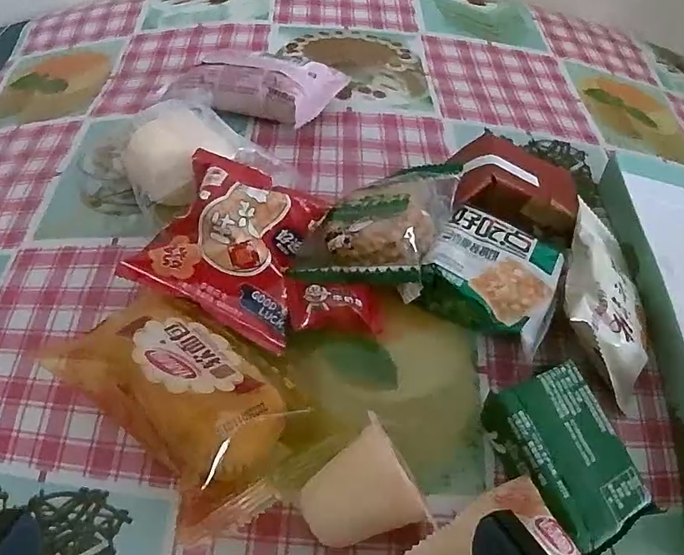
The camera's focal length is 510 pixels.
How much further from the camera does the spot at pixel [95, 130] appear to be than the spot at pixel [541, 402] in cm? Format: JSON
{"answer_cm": 13.2}
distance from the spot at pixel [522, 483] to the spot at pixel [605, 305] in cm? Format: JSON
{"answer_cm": 8.0}
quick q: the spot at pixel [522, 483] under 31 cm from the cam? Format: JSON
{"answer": true}
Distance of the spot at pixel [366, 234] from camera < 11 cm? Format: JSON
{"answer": false}
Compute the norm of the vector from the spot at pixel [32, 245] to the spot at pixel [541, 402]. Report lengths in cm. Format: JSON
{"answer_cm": 25.7}
